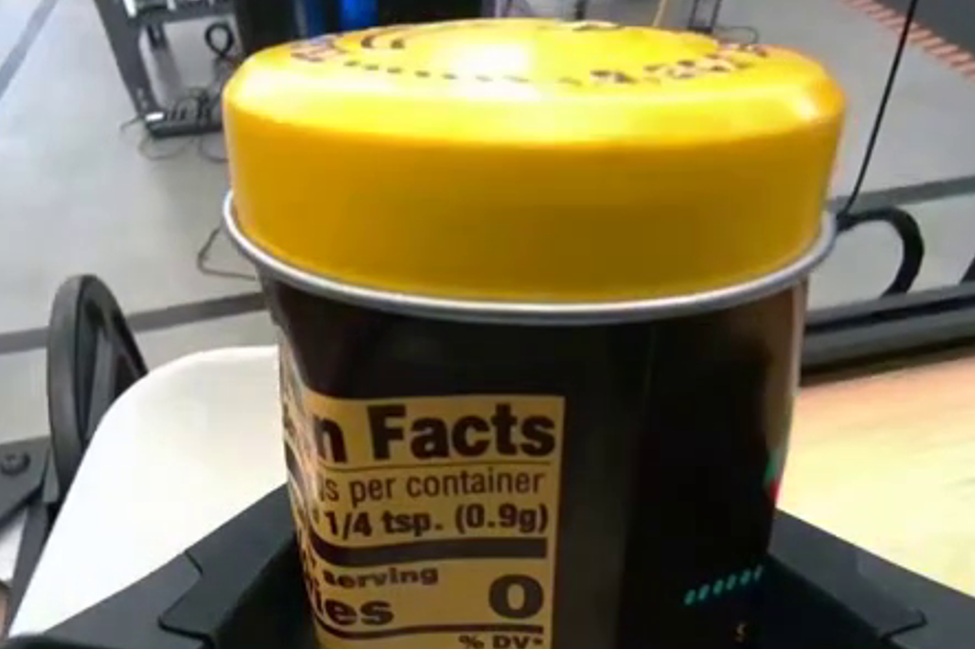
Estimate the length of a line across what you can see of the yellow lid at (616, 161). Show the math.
Actual span ≈ 4.7 cm
Edges: (229, 161), (830, 161)
Apparent span = 830 − 229 = 601 px
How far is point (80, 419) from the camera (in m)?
0.218
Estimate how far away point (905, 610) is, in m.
0.061
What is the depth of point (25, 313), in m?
1.675
